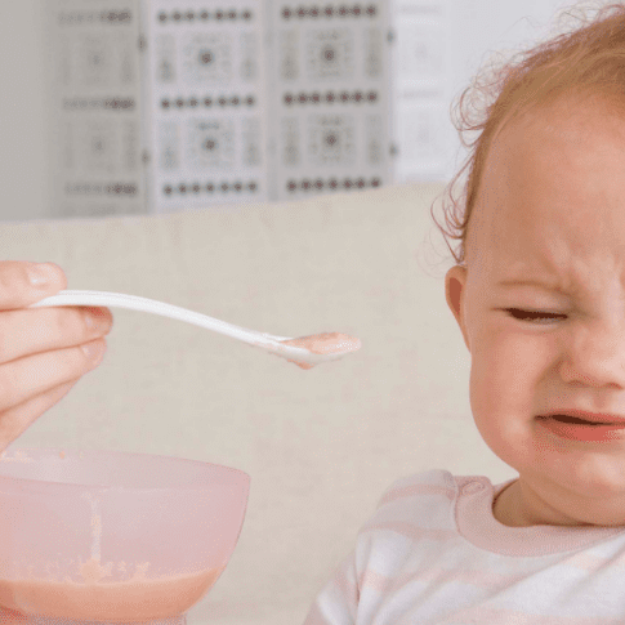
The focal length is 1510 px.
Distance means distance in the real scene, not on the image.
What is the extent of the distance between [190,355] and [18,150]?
16.1 feet

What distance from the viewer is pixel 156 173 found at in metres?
6.06

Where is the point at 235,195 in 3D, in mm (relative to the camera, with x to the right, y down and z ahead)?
(-315, -480, 6198)

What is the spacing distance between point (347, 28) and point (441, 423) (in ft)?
15.0

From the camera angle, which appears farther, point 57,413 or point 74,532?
point 57,413

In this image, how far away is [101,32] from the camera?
6.20 metres

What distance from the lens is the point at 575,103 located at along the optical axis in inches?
34.3

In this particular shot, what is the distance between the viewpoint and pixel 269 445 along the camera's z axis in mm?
1722

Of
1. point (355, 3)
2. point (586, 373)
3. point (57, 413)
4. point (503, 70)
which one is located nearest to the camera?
point (586, 373)

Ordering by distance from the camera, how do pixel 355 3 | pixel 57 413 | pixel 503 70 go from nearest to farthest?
pixel 503 70
pixel 57 413
pixel 355 3

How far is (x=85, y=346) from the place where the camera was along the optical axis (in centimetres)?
74

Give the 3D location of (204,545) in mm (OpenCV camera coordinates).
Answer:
(-62, 135, 883)

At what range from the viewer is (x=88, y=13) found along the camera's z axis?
245 inches

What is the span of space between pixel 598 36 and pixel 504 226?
16cm

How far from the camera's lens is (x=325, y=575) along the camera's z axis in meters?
1.75

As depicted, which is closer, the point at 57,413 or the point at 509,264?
the point at 509,264

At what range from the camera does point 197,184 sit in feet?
20.1

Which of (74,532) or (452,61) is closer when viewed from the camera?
(74,532)

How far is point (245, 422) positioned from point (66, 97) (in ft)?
15.8

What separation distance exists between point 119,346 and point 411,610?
865 mm

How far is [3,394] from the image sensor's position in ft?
2.32

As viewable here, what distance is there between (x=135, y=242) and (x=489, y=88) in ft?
2.46

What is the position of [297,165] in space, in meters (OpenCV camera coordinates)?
(-0.06, -0.60, 6.21)
